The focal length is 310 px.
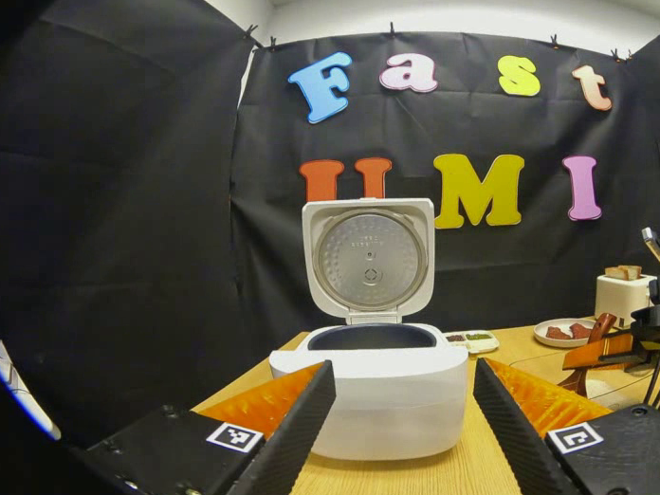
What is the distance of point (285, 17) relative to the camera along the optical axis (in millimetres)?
1246

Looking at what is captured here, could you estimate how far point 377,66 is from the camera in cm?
94.2

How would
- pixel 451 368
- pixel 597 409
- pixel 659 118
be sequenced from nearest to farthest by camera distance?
pixel 597 409
pixel 451 368
pixel 659 118

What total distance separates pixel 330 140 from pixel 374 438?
0.965 meters

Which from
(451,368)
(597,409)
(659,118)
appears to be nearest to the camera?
(597,409)

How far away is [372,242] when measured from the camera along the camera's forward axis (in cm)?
53.7

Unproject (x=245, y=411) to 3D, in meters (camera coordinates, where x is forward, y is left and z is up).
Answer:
(0.101, 0.039, -0.072)

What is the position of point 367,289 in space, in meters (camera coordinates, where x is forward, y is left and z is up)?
(0.559, -0.068, -0.090)

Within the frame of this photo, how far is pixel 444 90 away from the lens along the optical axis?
892 mm

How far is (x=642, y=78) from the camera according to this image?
55.7 centimetres

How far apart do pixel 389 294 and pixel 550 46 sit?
4.337 ft

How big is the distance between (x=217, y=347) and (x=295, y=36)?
4.991 feet

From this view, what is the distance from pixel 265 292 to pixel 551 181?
1101 mm

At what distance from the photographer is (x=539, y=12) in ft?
2.559

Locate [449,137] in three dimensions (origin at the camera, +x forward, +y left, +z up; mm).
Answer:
(901, -384, 422)

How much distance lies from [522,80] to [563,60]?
0.279 m

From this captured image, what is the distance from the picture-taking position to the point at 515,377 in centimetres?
10.7

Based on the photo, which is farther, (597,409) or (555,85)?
(555,85)

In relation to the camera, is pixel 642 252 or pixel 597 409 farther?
pixel 642 252

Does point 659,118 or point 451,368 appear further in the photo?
point 659,118

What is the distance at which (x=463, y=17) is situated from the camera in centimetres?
88.9

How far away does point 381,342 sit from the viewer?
0.518m

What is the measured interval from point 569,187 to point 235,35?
1445 millimetres
